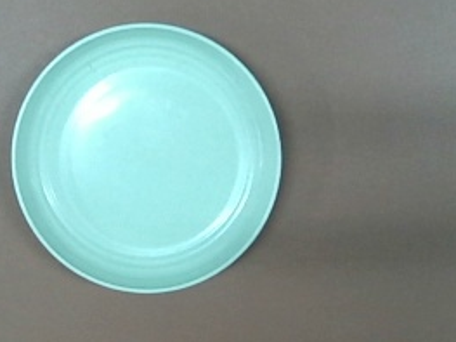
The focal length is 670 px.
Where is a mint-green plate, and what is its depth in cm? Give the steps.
Position in the image: (148, 143)
Edges: (13, 158), (280, 158)
Size in the image = 280 - 13 = 267 px
Real size ≈ 19.8 cm
Depth = focal length × real size / size in the image = 670 × 19.8 / 267 = 49.7 cm
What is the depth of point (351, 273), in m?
0.532
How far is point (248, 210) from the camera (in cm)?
50.8
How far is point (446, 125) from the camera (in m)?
0.509
